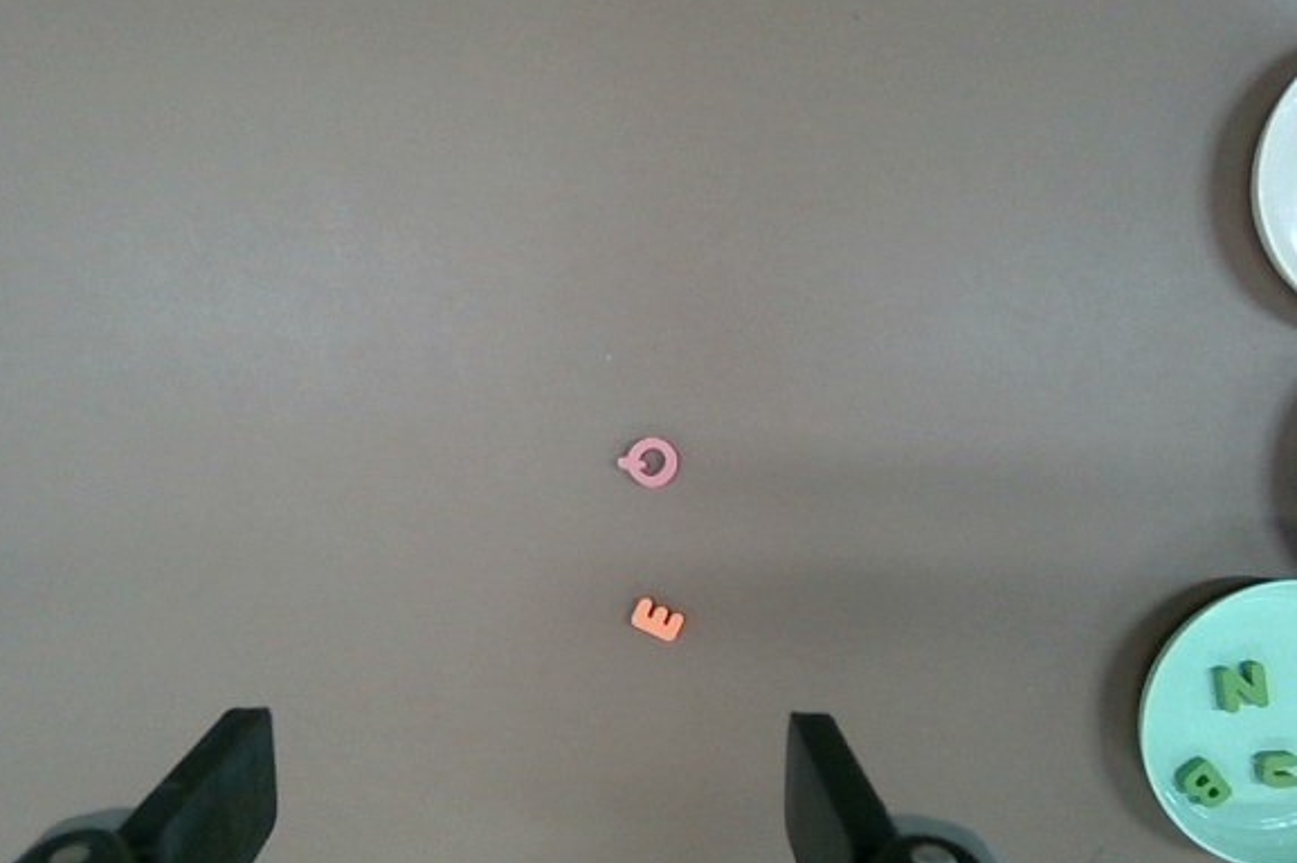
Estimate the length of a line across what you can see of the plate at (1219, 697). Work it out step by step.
Actual size ≈ 17.0 cm
Edges: (1218, 603), (1218, 855)
Size in pixels = 855 - 603 = 252 px
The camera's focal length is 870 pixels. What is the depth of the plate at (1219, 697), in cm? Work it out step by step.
Depth = focal length × actual size / size in pixels = 870 × 17.0 / 252 = 58.7 cm
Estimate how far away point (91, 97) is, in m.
0.568
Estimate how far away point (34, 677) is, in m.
0.592
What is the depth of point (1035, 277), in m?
0.582
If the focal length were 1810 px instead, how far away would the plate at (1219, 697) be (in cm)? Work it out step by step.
Depth = focal length × actual size / size in pixels = 1810 × 17.0 / 252 = 122.1 cm
